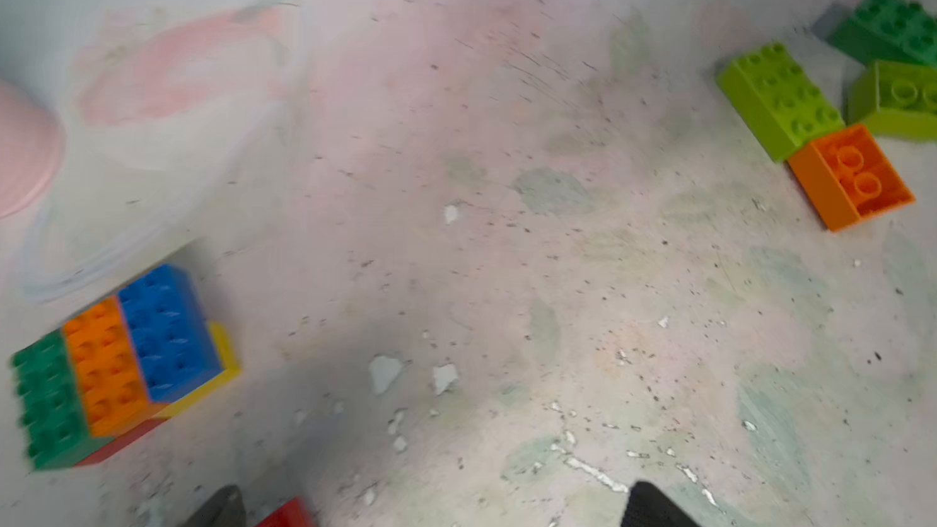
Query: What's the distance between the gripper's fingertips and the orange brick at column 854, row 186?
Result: The orange brick at column 854, row 186 is 276 mm away.
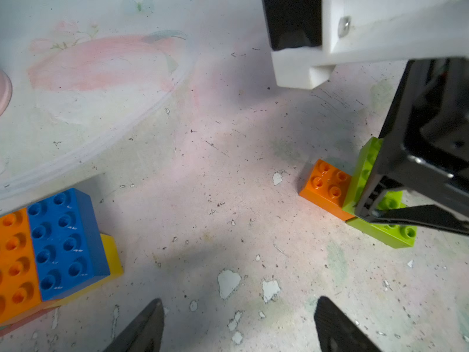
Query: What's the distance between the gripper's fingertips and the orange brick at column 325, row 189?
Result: The orange brick at column 325, row 189 is 116 mm away.
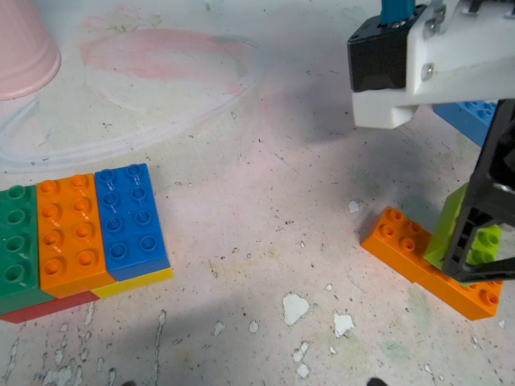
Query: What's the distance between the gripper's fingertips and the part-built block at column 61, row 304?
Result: The part-built block at column 61, row 304 is 132 mm away.
